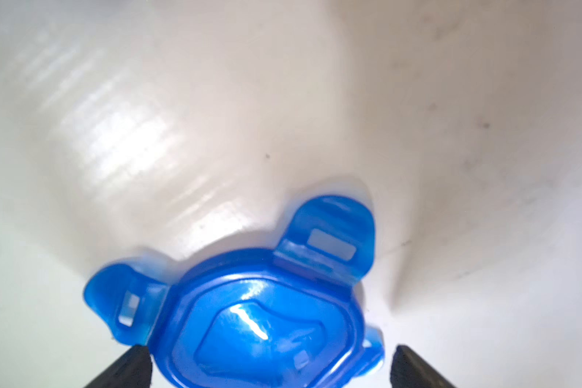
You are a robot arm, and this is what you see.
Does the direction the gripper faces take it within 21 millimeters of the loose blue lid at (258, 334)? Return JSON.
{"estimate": true}
